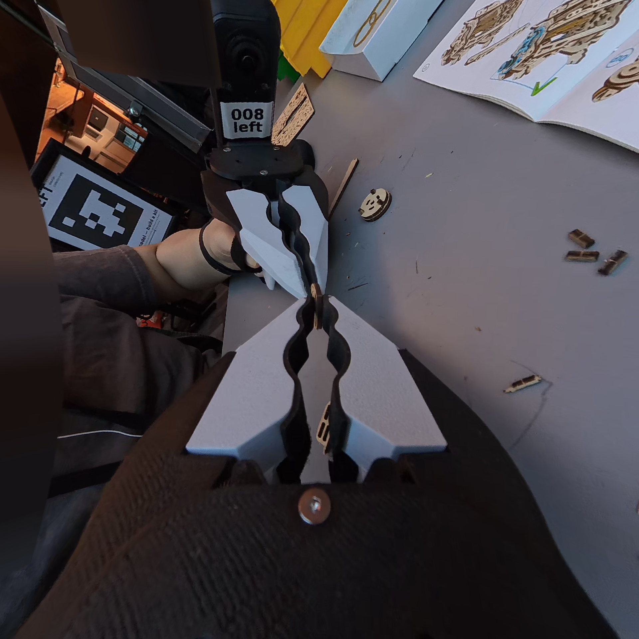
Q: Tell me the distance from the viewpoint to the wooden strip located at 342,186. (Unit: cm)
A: Depth: 25.4 centimeters.
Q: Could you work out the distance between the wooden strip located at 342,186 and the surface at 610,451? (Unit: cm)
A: ~24.8 centimeters
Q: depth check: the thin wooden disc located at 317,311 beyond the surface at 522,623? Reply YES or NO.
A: YES.
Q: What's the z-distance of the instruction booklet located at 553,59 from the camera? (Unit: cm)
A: About 13.7 centimeters.
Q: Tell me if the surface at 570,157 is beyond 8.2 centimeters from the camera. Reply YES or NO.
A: YES.
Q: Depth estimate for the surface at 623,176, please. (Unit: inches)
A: Somewhere near 4.1 inches.
